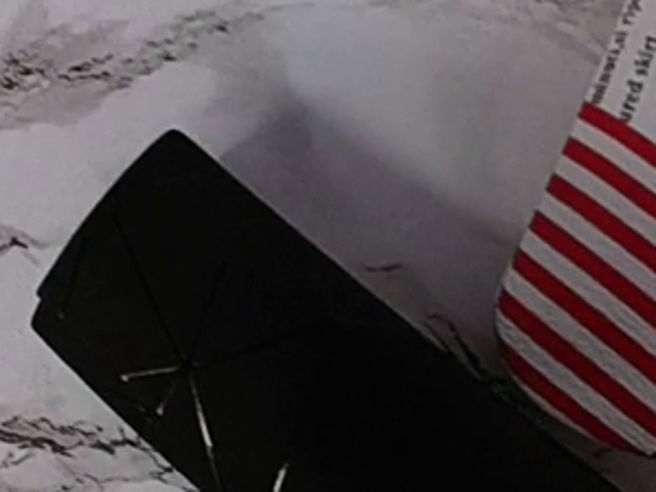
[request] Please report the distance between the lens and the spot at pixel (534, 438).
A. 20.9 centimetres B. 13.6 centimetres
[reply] B. 13.6 centimetres
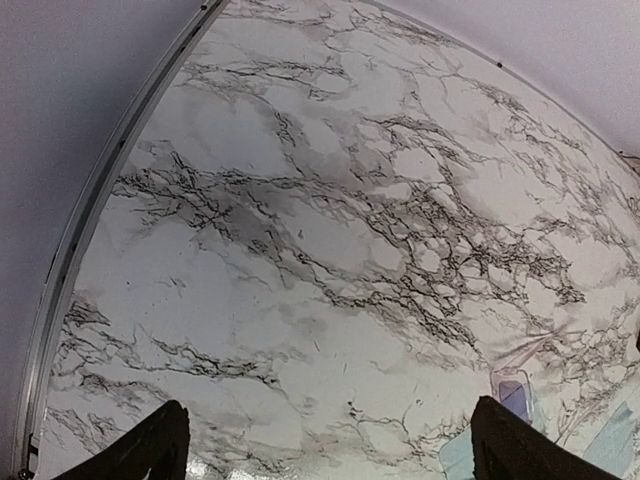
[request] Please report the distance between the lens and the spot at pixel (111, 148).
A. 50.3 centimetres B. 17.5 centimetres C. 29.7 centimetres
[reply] C. 29.7 centimetres
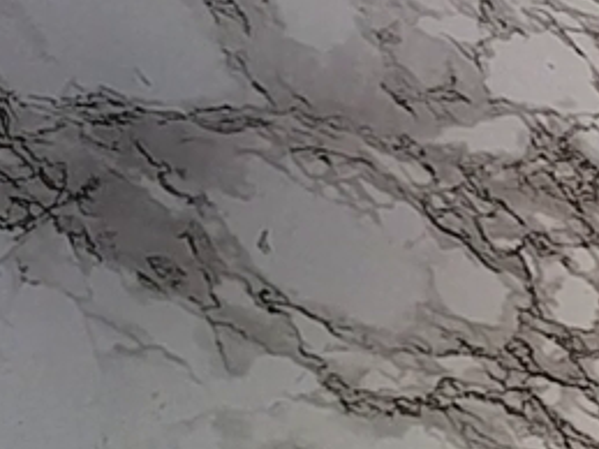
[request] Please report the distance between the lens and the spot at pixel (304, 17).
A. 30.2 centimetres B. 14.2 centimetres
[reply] A. 30.2 centimetres
